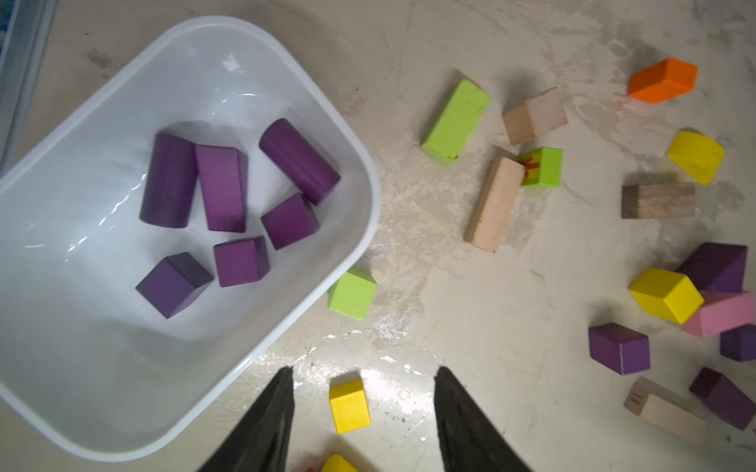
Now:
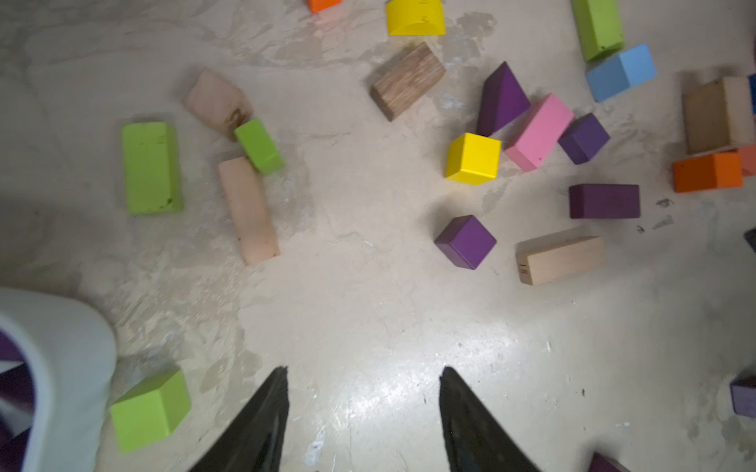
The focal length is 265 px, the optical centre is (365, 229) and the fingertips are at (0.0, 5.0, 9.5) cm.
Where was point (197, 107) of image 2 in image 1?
[533, 111]
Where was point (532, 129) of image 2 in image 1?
[719, 306]
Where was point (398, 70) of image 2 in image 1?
[663, 189]
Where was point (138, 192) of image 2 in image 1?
[441, 135]
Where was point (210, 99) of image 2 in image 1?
[545, 112]
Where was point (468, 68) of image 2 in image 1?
[700, 223]
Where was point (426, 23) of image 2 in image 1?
[704, 169]
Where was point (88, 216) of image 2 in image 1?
[385, 119]
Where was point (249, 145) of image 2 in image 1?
[545, 166]
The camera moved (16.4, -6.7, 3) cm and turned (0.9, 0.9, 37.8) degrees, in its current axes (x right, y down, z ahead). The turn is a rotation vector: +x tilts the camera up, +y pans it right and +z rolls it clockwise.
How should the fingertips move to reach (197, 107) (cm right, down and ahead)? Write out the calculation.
Same point in image 1: (533, 111)
Lens distortion: small
With the camera's turn undone = (533, 111) rotated by (-0.9, -0.9, -37.8) degrees = (422, 41)
Shift in x = 422 − 197 = 225 px
Pixels from centre = 422 − 365 = 57 px
Depth = (focal length × move right − pixels from centre × move ahead) ÷ shift = (265 × 16.4 − 57 × 3) ÷ 225 = (4346 − 171) ÷ 225 = 4175 ÷ 225 = 18.6 cm
Right of the camera ≈ -11.8 cm
Down from the camera ≈ -8.0 cm
From the fingertips = (right, down, depth) − fingertips = (-11.8, -8.0, 18.6) − (0.0, 5.0, 9.5) = (-11.8, -13.0, 9.1) cm
Between the fingers? no
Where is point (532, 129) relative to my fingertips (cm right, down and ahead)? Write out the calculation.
Same point in image 1: (719, 306)
Lens distortion: small
With the camera's turn undone = (719, 306) rotated by (-0.9, -0.9, -37.8) degrees = (682, 82)
Shift in x = 682 − 532 = 150 px
Pixels from centre = 682 − 365 = 317 px
Depth = (focal length × move right − pixels from centre × move ahead) ÷ shift = (265 × 16.4 − 317 × 3) ÷ 150 = (4346 − 951) ÷ 150 = 3395 ÷ 150 = 22.6 cm
Right of the camera ≈ 14.3 cm
Down from the camera ≈ -8.0 cm
From the fingertips = (right, down, depth) − fingertips = (14.3, -8.0, 22.6) − (0.0, 5.0, 9.5) = (14.3, -13.0, 13.1) cm
Between the fingers? no
